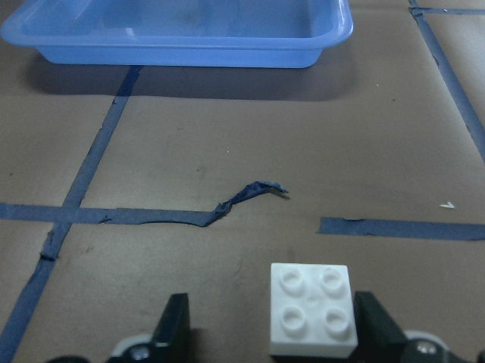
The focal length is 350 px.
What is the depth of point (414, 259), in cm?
17.0
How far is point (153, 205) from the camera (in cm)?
19.4
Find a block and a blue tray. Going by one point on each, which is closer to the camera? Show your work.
Block: at (312, 306), depth ~ 13.6 cm
Blue tray: at (228, 41), depth ~ 23.5 cm
Depths: 13.6 < 23.5
Answer: block
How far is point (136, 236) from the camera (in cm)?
18.2
